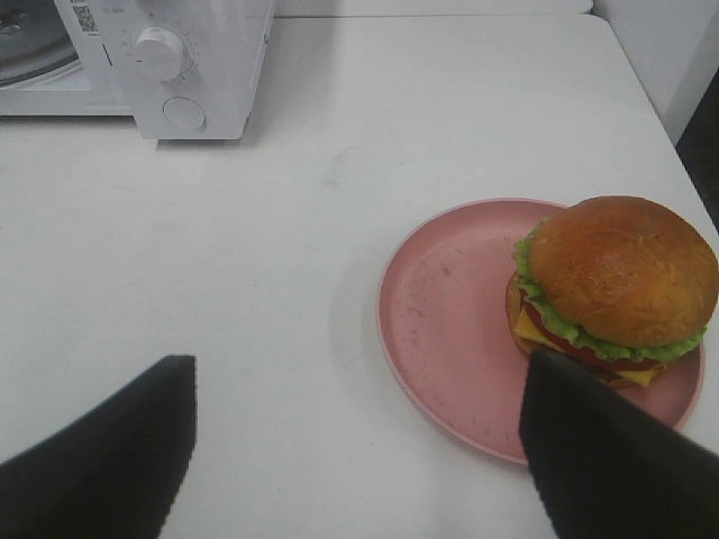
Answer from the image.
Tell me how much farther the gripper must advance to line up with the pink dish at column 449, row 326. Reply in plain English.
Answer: In the pointing direction, the distance still to close between the jaws and the pink dish at column 449, row 326 is 25.0 cm.
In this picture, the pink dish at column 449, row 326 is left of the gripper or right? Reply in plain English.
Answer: Horizontally, the pink dish at column 449, row 326 is offset from the gripper to the right.
